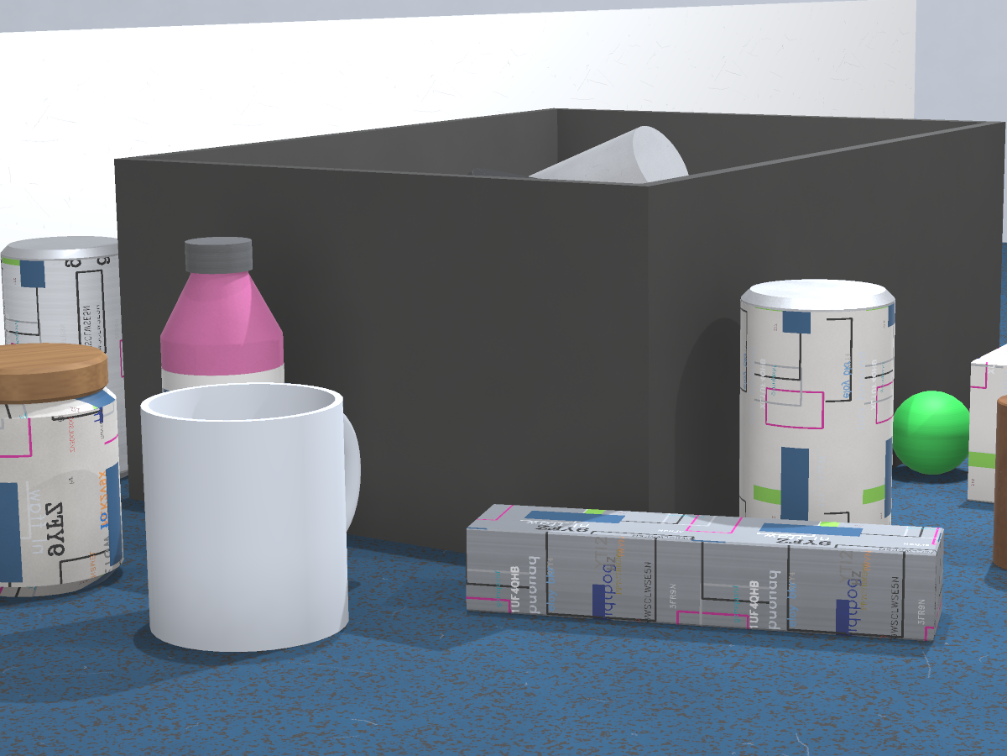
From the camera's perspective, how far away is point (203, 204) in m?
1.06

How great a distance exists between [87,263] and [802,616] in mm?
438

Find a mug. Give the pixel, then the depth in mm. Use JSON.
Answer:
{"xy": [247, 514], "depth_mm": 862}

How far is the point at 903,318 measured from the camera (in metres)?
1.16

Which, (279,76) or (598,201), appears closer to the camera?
(598,201)

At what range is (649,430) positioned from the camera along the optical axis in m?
0.95

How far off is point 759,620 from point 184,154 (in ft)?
1.34

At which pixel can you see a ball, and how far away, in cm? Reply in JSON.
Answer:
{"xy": [931, 433], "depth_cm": 113.0}

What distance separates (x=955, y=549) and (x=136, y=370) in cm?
40.5

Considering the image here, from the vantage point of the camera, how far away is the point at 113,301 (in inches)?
45.08

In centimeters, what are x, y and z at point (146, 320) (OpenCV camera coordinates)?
(-17.5, -2.8, 109.8)

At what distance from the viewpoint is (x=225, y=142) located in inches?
61.42

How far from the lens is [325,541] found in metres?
0.88

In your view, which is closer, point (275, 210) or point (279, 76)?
point (275, 210)

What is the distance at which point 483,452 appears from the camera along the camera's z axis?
99.7 cm

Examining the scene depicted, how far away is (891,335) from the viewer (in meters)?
0.95

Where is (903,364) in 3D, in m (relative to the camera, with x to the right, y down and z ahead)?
(0.208, -0.007, 1.167)

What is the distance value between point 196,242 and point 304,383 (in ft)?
0.29

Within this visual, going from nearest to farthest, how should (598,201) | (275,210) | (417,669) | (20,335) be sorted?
(417,669)
(598,201)
(275,210)
(20,335)
